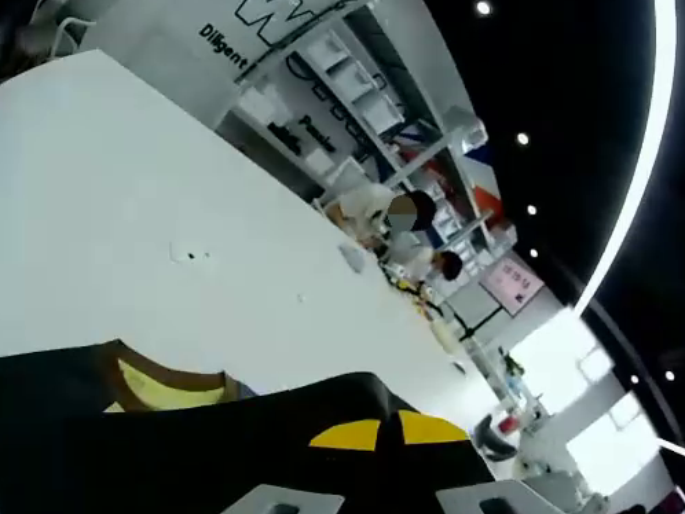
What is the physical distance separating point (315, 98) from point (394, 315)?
2195 millimetres

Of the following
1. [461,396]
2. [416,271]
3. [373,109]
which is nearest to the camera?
[461,396]

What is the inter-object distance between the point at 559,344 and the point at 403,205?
486.3 centimetres

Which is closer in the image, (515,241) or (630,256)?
(630,256)

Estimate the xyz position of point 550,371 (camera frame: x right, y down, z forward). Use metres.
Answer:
(3.840, 2.088, 4.100)

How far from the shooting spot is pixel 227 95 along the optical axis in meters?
0.83

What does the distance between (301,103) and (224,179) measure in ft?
6.89

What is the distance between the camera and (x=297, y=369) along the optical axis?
0.37 meters

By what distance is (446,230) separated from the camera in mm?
3429

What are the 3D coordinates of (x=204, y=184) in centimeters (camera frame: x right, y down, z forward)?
(-27.7, -14.7, 52.3)

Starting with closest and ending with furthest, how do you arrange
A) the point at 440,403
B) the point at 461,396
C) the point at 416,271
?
the point at 440,403 < the point at 461,396 < the point at 416,271

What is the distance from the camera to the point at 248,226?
0.57 m

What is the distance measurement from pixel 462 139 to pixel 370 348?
2.61 metres

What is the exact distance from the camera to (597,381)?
11.380ft

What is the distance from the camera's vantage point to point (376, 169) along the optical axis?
10.244 ft

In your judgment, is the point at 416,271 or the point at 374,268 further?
the point at 416,271

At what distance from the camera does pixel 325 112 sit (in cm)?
249.3

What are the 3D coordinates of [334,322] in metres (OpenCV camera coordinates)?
(-0.016, 0.130, 0.574)

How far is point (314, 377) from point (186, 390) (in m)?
0.21

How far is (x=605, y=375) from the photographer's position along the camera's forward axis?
11.187 feet

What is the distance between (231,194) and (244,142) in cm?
194.2

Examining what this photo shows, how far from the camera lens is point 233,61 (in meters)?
1.83

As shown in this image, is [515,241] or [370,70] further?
[515,241]
